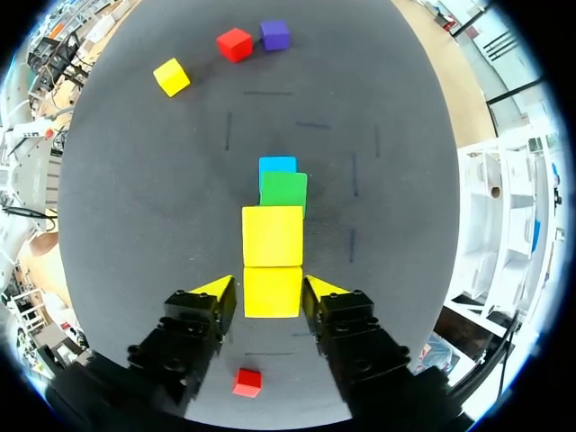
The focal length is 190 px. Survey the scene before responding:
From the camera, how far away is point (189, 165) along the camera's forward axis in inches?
6.89

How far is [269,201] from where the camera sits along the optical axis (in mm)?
122

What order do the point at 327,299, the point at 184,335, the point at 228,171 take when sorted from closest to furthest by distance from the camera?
the point at 184,335, the point at 327,299, the point at 228,171

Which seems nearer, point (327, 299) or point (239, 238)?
point (327, 299)

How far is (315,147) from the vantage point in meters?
0.181

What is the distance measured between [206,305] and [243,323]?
0.149m

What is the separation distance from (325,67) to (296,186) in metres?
0.174

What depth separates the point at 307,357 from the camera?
0.615 feet

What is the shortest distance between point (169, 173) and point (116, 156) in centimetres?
9.4

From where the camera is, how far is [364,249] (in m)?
0.186

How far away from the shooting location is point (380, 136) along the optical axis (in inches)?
7.22

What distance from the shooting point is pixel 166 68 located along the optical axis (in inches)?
5.52

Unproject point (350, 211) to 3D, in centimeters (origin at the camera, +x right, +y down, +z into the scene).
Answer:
(7.6, 0.1, 18.4)

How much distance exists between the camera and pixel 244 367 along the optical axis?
0.184m

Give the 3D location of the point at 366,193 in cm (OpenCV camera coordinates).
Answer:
(9.6, -1.7, 18.4)

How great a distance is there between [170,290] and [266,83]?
0.836 ft

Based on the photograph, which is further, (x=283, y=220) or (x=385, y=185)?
(x=385, y=185)
